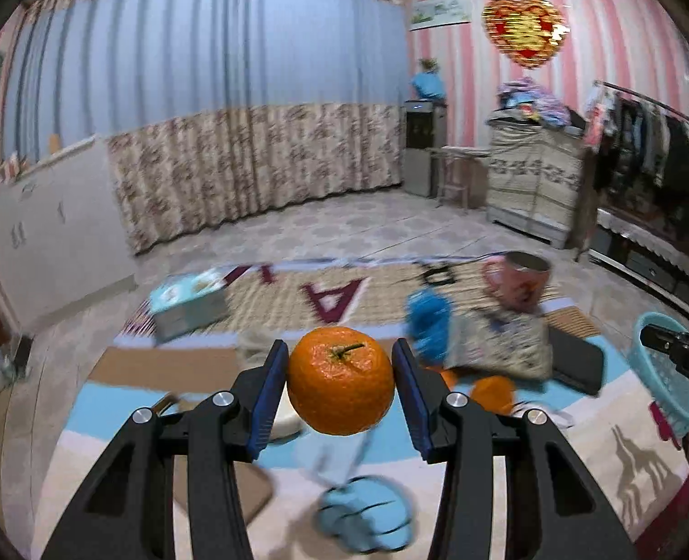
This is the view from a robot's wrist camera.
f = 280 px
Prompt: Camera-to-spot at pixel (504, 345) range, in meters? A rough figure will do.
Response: 0.3 meters

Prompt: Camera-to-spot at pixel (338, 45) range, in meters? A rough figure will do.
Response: 2.0 meters

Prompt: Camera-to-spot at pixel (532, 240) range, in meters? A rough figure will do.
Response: 1.8 meters

